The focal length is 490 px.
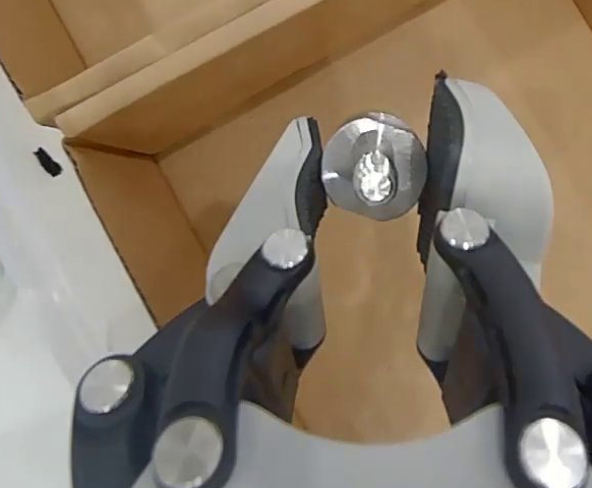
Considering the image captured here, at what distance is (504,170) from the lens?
0.310 feet

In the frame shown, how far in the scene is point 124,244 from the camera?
0.530 ft

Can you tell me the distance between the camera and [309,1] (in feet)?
0.465

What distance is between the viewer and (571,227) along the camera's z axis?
204 mm

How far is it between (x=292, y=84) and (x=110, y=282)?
0.106 meters

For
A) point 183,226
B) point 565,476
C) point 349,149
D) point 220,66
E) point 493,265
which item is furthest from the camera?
point 183,226

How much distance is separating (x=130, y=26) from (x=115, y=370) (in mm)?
175

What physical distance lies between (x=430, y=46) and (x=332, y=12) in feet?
0.214

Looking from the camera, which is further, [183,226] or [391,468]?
[183,226]

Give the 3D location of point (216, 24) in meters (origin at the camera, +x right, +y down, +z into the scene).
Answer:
(-0.026, -0.066, 0.146)

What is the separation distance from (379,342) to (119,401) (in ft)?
0.500

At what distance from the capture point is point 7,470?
244 millimetres

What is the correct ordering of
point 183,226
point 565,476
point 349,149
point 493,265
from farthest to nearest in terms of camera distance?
point 183,226 → point 349,149 → point 493,265 → point 565,476

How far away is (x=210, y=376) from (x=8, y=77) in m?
0.124

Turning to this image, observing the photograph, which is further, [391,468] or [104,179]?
[104,179]

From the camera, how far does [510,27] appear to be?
0.636 feet

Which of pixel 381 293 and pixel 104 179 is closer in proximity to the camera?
pixel 104 179

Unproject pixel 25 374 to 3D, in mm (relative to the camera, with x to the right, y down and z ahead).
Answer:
(-110, 51, 238)

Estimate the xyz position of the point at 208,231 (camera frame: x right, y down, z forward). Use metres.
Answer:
(-0.037, -0.006, 0.217)

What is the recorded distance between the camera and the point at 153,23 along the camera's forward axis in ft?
0.686

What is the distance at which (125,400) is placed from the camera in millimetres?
80

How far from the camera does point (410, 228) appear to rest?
0.694 feet

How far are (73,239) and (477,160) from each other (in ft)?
0.345
